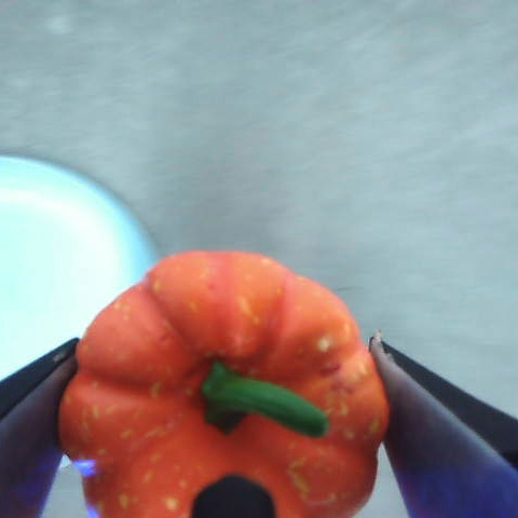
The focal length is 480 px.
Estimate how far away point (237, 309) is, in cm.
9.6
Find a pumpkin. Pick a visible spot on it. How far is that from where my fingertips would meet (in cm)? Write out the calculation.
Where the fingertips would meet: pixel (225, 351), depth ≈ 13.4 cm
Pumpkin: pixel (222, 382), depth ≈ 9.5 cm
Ahead = object depth − fingertip depth = 9.5 − 13.4 = -3.9 cm
Right of the fingertips ≈ 0.0 cm
Down from the fingertips ≈ -0.2 cm
Total distance = √(ahead² + right² + down²) = √((-3.9)² + 0.0² + (-0.2)²) = 3.9 cm
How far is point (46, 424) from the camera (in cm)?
11.6
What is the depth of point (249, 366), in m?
0.097
